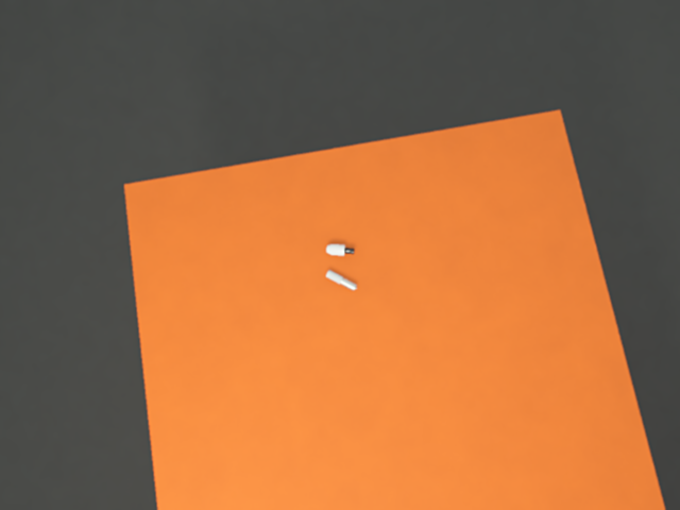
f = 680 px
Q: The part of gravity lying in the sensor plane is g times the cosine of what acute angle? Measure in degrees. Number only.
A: 77
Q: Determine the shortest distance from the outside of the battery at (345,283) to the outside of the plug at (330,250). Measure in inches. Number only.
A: 0.9
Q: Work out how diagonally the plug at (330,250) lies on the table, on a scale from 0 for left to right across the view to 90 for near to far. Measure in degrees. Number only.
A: 6
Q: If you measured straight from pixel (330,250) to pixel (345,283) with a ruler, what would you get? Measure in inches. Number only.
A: 2.0
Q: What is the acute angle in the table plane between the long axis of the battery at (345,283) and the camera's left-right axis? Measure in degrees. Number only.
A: 29
